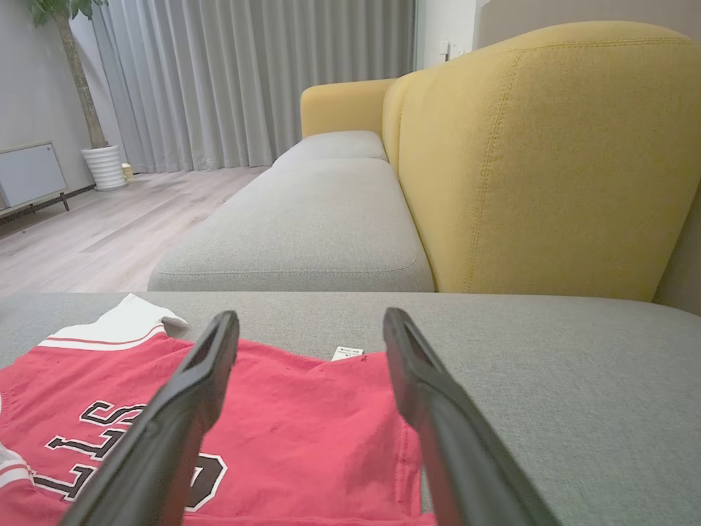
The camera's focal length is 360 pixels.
- Find the distance between point [119, 39] and the camera.
- 11.1 ft
- Estimate depth: point [322, 31].
- 11.1 ft
- which one is more distant point [162, 203] or point [675, 403]
- point [162, 203]
- What's the camera's distance to point [533, 46]?
- 1.6 ft
- closer one? point [367, 470] / point [123, 212]
- point [367, 470]
- What's the distance between point [123, 212] and point [533, 46]?
- 8.7 ft
